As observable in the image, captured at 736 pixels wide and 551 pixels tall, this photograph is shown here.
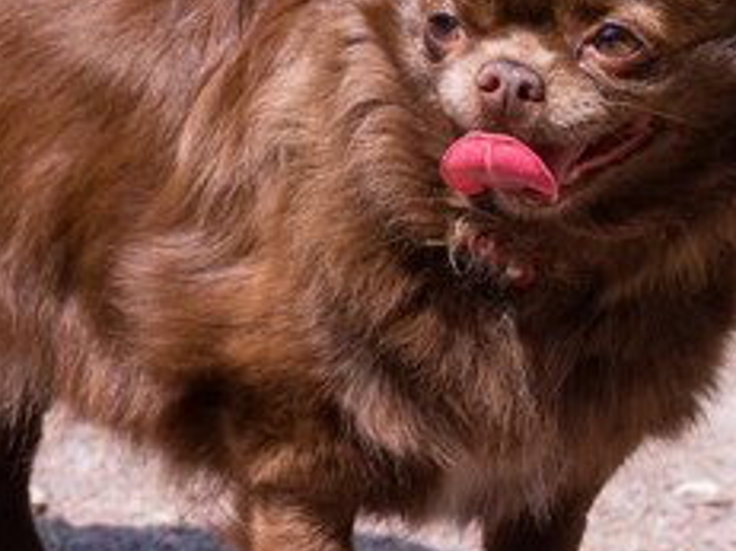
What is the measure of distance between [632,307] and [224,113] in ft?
2.26

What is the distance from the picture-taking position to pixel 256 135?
184 inches

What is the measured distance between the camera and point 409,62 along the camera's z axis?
14.7 feet

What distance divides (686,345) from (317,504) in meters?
0.60

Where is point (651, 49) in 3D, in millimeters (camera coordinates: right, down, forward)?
(401, -320, 4397)

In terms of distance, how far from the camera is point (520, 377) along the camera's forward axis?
454 centimetres

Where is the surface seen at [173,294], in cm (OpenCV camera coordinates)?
(-30, 3, 474)

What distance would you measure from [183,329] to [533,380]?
0.55 meters

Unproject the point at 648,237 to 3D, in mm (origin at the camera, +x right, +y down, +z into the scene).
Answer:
(406, -55, 4508)

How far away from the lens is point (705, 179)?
452 centimetres

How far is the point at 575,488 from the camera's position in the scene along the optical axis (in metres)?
4.80

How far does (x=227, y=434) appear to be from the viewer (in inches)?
187

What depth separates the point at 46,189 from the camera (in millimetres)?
4955

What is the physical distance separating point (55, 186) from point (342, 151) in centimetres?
61

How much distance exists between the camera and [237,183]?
4.68 meters

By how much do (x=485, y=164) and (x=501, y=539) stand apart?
861 millimetres

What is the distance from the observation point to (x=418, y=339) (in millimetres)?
4534

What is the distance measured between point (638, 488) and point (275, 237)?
5.89 feet
